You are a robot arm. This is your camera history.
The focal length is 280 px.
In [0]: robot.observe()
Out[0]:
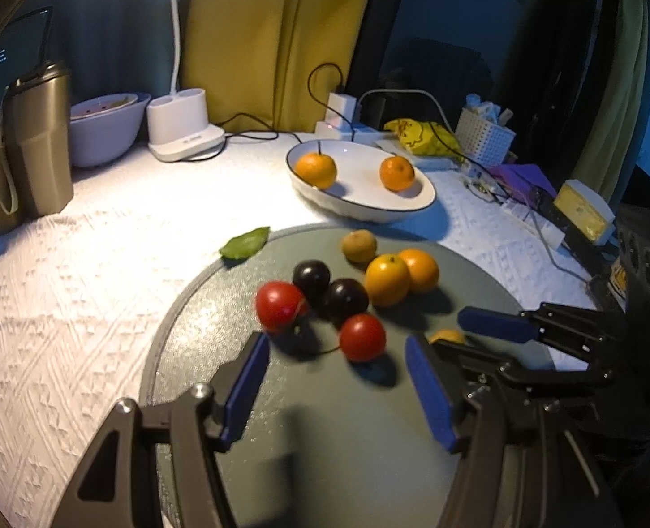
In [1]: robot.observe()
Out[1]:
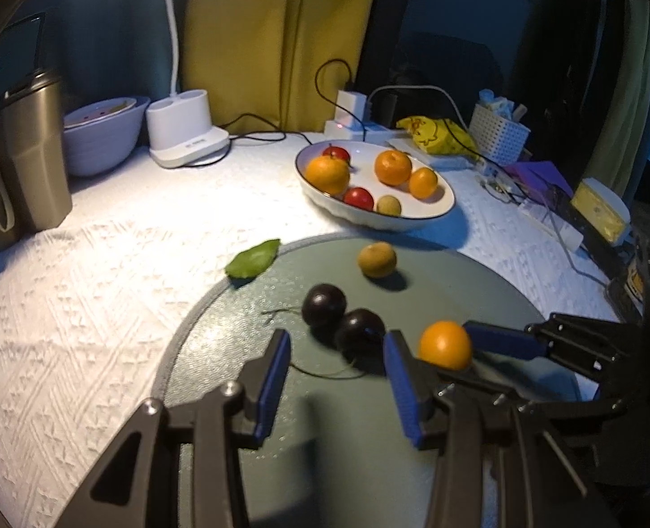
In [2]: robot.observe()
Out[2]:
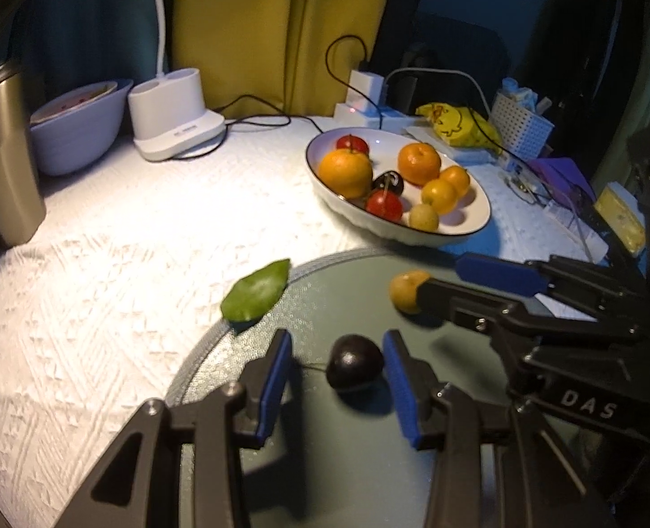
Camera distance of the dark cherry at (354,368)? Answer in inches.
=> About 4.3 inches
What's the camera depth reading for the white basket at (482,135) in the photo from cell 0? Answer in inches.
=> About 16.9 inches
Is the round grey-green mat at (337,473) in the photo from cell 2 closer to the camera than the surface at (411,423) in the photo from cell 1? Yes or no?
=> No
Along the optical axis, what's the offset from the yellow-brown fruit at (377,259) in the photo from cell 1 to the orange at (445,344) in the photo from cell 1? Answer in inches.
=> About -2.0 inches
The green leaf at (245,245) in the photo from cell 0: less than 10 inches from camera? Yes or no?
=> Yes
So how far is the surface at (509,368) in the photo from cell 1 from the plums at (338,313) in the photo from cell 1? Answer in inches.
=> About 5.3 inches
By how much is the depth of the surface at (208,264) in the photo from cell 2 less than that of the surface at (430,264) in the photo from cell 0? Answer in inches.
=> 1.1 inches
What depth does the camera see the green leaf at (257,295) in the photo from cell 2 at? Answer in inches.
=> About 5.9 inches
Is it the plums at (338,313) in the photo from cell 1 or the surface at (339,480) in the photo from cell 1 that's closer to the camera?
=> The surface at (339,480) in the photo from cell 1
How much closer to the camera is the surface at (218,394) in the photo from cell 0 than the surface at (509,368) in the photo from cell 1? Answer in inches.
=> 3.2 inches
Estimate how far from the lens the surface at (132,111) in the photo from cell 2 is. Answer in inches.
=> About 8.3 inches
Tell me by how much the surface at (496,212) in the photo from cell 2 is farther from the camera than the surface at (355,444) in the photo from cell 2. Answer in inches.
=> About 6.4 inches
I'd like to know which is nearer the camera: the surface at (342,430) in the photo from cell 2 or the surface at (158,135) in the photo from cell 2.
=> The surface at (342,430) in the photo from cell 2
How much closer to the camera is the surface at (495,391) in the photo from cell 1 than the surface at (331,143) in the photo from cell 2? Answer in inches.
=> 6.2 inches
